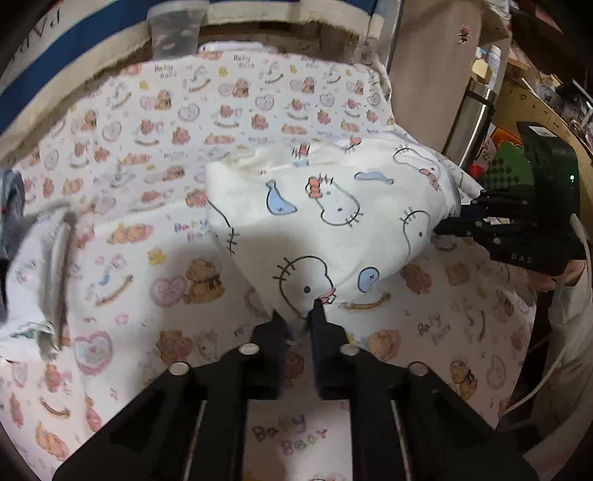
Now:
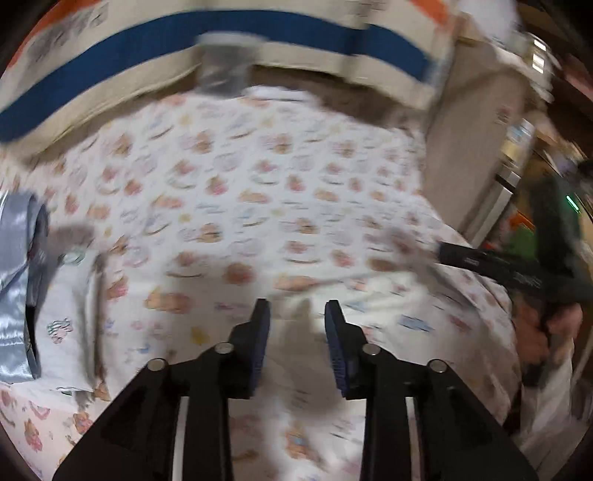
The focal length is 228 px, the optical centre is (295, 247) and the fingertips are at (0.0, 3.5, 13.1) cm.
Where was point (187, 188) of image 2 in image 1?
[151, 144]
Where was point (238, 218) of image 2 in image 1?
[203, 157]
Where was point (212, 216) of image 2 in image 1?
[176, 160]
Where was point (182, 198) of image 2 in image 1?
[148, 153]
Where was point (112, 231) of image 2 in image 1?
[85, 199]
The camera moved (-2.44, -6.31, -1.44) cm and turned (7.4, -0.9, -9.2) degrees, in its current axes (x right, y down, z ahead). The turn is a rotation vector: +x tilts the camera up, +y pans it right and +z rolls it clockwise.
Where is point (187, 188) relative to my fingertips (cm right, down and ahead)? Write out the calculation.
Same point in image 1: (151, 144)
Lens distortion: too large to triangulate
Depth by eye ≈ 30.6 cm
Right of the camera ≈ -16.2 cm
Down from the camera ≈ -8.8 cm
From the fingertips = (right, down, depth) − fingertips = (-16.2, -8.8, 30.6) − (0.0, 3.5, 13.1) = (-16.2, -12.3, 17.5) cm
Would the fingertips close on that exact spot? no
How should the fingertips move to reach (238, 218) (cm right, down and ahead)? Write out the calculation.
Same point in image 1: (203, 157)
Lens distortion: too large to triangulate
Depth by eye ≈ 29.8 cm
Right of the camera ≈ -7.6 cm
Down from the camera ≈ -3.9 cm
From the fingertips = (right, down, depth) − fingertips = (-7.6, -3.9, 29.8) − (0.0, 3.5, 13.1) = (-7.6, -7.4, 16.7) cm
Would the fingertips close on that exact spot? no
